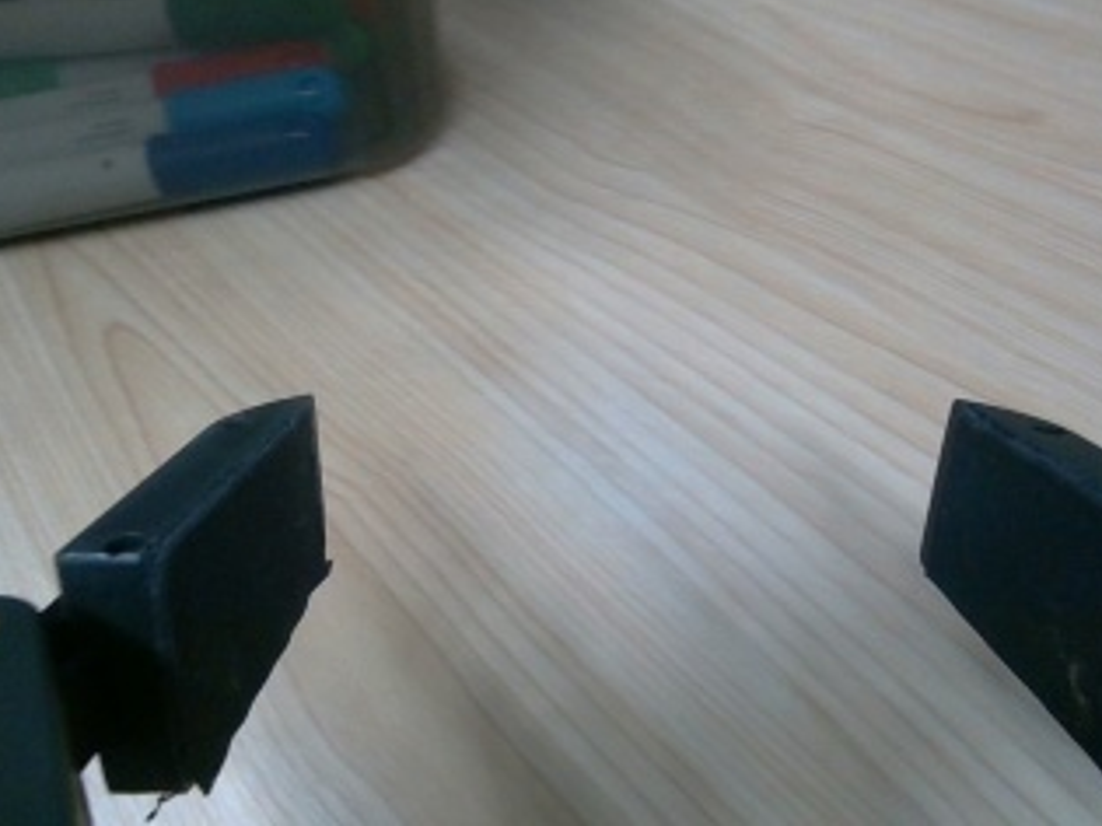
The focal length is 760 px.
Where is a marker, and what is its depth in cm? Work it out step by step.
Pixel: (197, 166)
Edges: (65, 159), (76, 218)
Size in pixels = √((76 − 65)² + (218 − 159)²) = 60 px
True size ≈ 1.5 cm
Depth = focal length × true size / size in pixels = 760 × 1.5 / 60 = 19.0 cm
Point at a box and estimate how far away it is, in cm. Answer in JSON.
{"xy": [26, 110], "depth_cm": 20.8}
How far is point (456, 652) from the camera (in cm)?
13.0
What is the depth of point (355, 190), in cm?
21.0
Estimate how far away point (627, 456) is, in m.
0.152
